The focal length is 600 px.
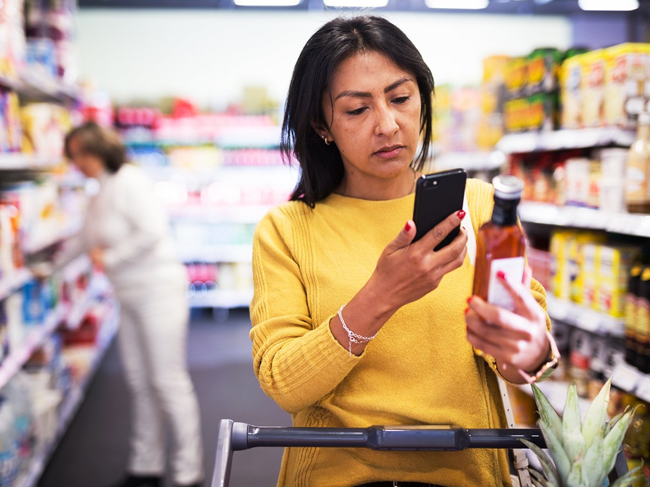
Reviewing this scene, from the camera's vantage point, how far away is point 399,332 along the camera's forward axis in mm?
1326

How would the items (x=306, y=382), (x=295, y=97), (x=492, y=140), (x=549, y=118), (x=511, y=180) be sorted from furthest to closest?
(x=492, y=140) > (x=549, y=118) > (x=295, y=97) > (x=306, y=382) > (x=511, y=180)

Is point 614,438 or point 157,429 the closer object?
point 614,438

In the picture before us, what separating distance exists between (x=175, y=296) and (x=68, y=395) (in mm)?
1383

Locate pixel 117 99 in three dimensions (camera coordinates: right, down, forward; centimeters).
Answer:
(-249, -173, 730)

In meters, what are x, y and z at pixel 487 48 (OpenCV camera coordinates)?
(2.10, -2.51, 7.75)

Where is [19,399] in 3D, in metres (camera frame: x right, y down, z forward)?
(-1.41, 0.72, 2.82)

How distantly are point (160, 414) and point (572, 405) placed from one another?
100 inches

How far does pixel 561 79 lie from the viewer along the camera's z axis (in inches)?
111

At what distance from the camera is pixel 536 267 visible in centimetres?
306

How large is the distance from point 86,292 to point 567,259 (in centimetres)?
375

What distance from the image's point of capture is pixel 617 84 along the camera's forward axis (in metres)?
2.30

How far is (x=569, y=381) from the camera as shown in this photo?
111 inches

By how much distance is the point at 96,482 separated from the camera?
3.22m

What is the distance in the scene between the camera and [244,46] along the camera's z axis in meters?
7.57

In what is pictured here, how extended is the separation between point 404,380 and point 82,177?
4364 millimetres

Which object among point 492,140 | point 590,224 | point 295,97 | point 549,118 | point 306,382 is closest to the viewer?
point 306,382

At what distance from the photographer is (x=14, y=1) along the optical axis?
2911 mm

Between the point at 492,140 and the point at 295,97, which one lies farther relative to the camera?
the point at 492,140

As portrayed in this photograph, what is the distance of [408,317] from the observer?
133 centimetres

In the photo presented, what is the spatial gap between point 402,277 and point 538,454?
404 millimetres

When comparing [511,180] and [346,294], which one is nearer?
[511,180]

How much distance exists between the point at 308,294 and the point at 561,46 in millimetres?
7551
